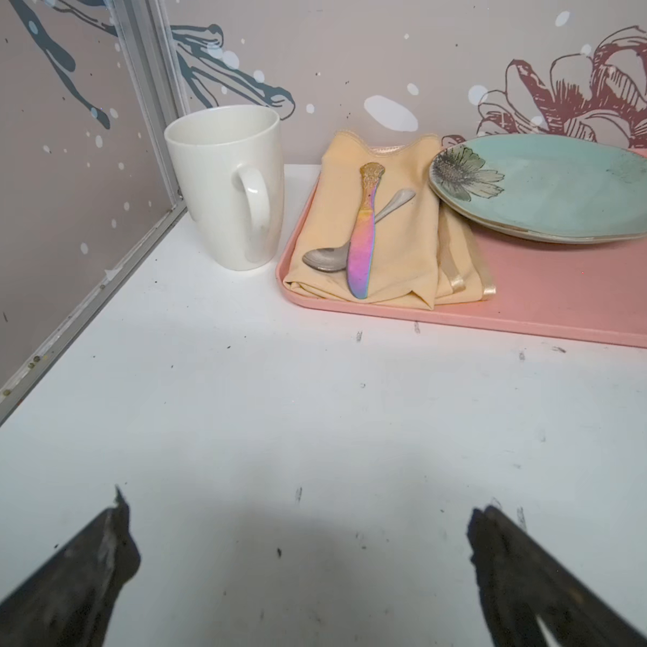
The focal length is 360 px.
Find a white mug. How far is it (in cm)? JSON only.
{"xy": [240, 142], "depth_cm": 22.7}
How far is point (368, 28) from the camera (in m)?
0.376
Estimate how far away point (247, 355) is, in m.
0.241
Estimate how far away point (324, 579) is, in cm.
15.1
